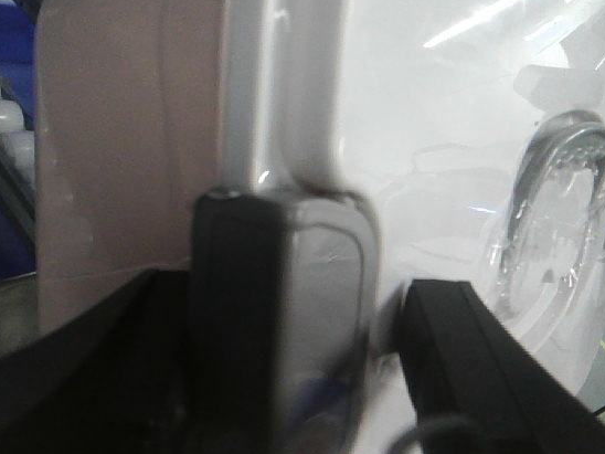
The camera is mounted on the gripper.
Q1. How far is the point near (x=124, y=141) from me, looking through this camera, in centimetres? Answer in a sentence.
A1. Seen from the camera, the point near (x=124, y=141) lies at a depth of 10.7 centimetres.

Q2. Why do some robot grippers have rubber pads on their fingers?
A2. Rubber adds friction and a little give, so objects are less likely to slip or get damaged.

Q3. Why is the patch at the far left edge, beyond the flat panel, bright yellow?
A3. It isn't yellow; the patch there is a deep blue.

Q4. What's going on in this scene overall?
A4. The camera is very close to some blurry dark gripper parts at the bottom of the view. Behind them are a glossy white surface with a clear, rounded shape on the right and a flat brownish panel on the left. A bit of blue shows at the far left edge.

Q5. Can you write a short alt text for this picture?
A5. Close-up of dark gripper parts in front of a shiny white surface and a flat brownish panel.

